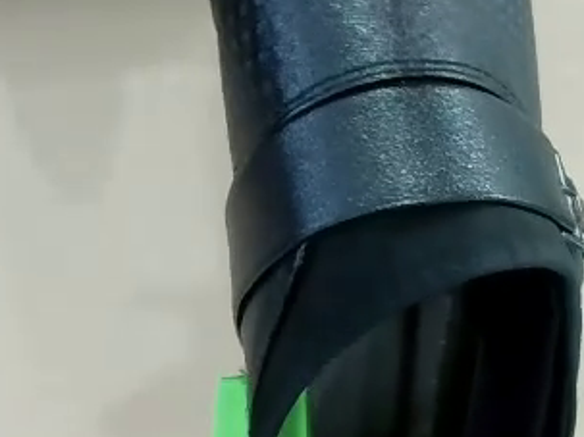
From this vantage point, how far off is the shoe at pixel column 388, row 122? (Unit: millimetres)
107 mm
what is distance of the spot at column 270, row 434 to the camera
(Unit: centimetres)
11.2 cm
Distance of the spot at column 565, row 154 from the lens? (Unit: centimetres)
47.3 cm
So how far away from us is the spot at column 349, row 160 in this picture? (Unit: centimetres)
10.6 cm
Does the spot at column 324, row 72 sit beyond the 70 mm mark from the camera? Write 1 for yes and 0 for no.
1
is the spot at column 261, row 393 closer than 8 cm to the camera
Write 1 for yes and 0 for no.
0
